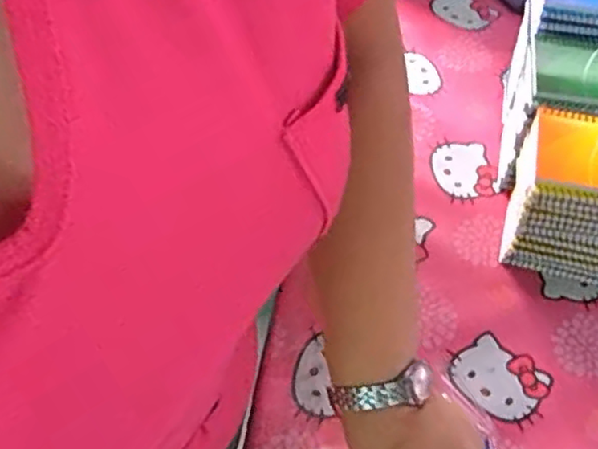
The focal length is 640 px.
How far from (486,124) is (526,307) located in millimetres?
238

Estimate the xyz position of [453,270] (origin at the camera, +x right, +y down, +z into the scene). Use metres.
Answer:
(0.153, 0.046, 0.612)

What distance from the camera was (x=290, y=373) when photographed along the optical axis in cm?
56.8

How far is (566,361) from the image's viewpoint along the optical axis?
559mm

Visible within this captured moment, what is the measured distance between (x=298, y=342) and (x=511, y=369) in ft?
0.64

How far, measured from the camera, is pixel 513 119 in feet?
2.27

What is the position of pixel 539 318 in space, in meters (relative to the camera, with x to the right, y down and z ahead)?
(0.231, 0.091, 0.585)

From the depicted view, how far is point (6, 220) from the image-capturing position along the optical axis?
0.18 meters

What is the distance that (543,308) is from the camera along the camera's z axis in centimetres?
59.0

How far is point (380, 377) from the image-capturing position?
38.9 centimetres

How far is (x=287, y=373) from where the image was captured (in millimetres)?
568

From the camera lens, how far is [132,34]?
178 mm

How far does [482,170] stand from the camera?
0.68 metres

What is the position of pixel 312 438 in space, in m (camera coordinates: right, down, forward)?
(0.014, 0.177, 0.531)
